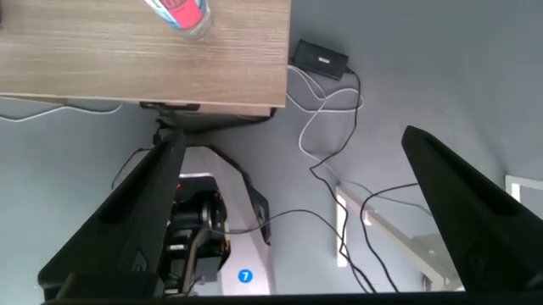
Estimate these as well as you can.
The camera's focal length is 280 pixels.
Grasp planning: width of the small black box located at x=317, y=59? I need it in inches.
3.8 in
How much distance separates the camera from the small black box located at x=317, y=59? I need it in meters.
1.080 m
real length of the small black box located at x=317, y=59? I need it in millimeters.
212 mm
